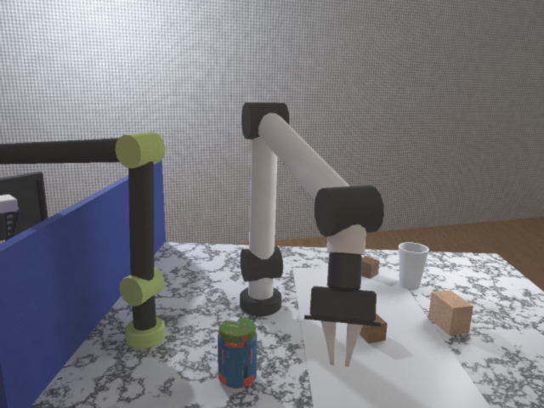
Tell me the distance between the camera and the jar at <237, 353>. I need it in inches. 30.1
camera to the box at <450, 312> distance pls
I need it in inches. 37.9
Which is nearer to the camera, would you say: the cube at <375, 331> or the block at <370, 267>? cube
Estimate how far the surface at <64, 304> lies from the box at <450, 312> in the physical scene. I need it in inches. 31.8
